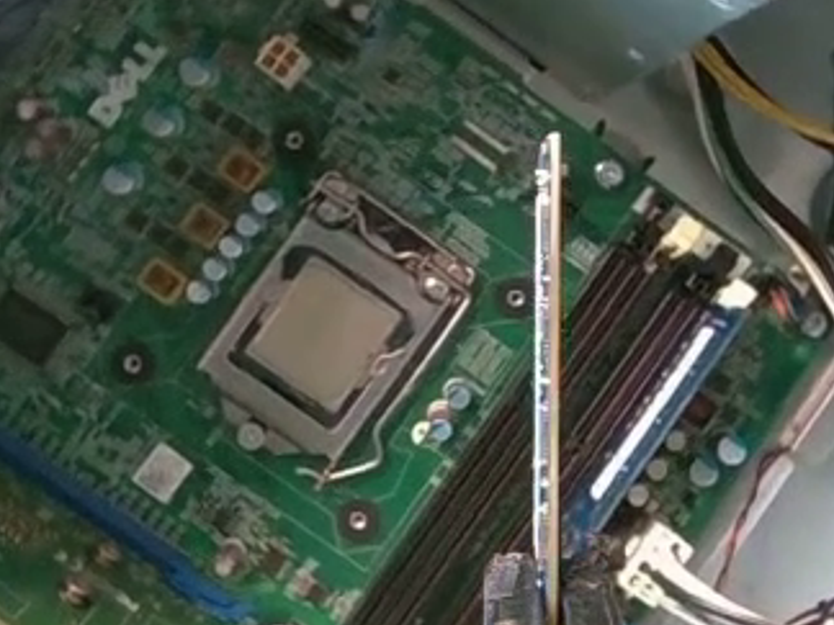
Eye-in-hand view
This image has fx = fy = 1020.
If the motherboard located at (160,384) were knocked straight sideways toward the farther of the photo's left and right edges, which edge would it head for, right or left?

right

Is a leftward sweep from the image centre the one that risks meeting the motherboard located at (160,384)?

yes

